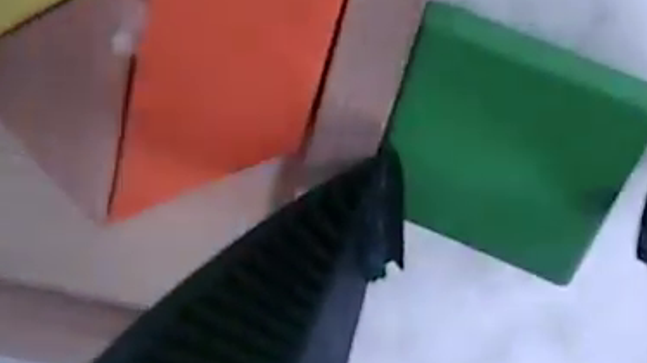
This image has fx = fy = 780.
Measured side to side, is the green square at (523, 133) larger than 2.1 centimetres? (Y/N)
Y
